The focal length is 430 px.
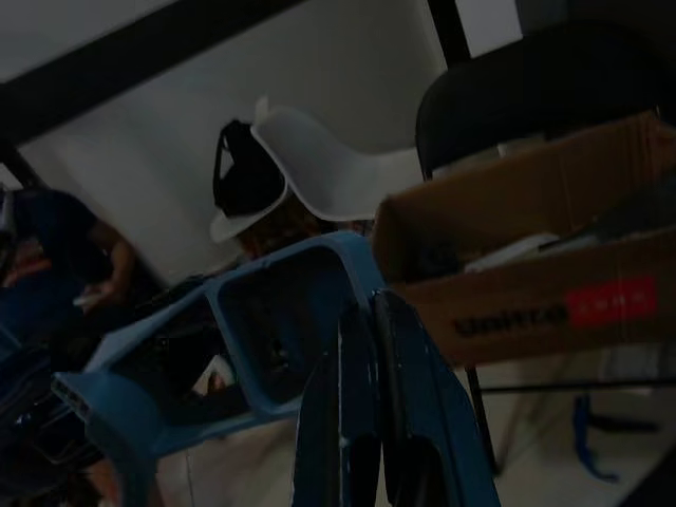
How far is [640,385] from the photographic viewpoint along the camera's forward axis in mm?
763

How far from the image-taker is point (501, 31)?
84.9 centimetres

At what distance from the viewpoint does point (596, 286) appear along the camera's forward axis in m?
0.514

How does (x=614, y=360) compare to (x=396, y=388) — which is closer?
(x=396, y=388)

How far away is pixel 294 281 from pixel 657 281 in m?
0.530

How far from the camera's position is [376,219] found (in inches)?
30.79

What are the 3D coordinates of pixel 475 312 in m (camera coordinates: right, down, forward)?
(0.181, 0.088, 0.570)

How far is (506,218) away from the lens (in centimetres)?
82.3

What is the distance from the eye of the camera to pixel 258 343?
13.5 cm

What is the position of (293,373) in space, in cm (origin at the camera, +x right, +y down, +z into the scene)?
(-1.5, 4.1, 13.7)

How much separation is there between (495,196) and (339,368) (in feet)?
2.617

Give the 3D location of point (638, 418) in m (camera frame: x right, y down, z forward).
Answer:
(0.592, 0.343, 0.848)

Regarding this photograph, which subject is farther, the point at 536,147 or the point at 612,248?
the point at 536,147

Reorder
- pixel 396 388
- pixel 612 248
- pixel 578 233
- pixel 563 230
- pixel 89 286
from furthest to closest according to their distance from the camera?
pixel 89 286 > pixel 563 230 > pixel 578 233 > pixel 612 248 > pixel 396 388

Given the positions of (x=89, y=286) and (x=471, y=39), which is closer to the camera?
(x=471, y=39)

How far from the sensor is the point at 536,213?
2.645 ft

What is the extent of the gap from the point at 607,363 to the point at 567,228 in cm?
38.6

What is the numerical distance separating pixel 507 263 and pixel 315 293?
0.438 meters

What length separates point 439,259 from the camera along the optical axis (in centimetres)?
79.6

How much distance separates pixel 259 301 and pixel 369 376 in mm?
68

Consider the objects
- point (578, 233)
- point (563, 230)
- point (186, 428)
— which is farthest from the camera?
point (563, 230)

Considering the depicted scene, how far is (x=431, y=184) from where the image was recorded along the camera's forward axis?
825 millimetres

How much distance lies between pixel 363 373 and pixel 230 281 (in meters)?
0.068
